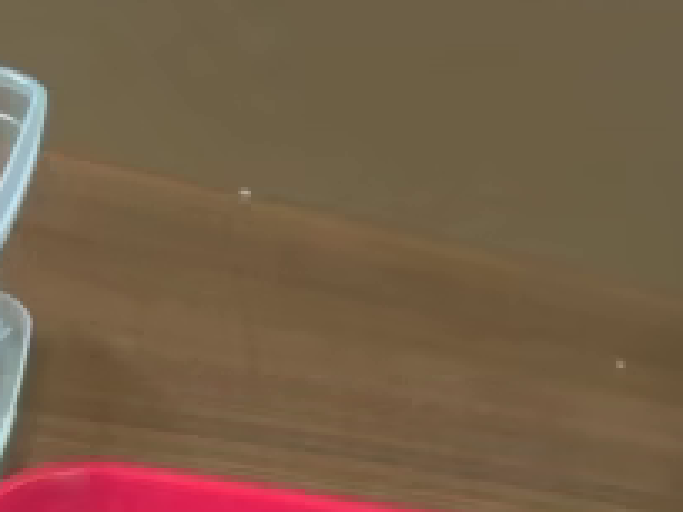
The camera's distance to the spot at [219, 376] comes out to 445 mm.
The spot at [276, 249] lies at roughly 563 mm from the camera.
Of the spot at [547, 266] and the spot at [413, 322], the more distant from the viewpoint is the spot at [547, 266].
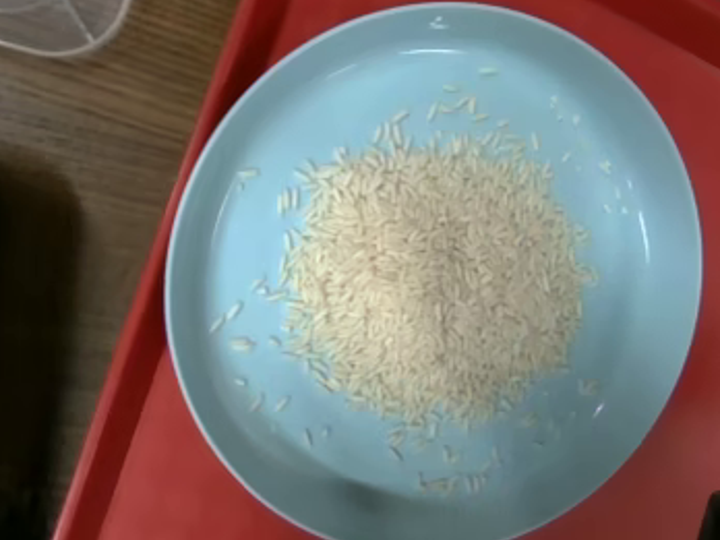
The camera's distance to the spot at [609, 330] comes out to 248 mm.
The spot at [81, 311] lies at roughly 218 mm from the camera.
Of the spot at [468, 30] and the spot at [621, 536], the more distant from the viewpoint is the spot at [621, 536].
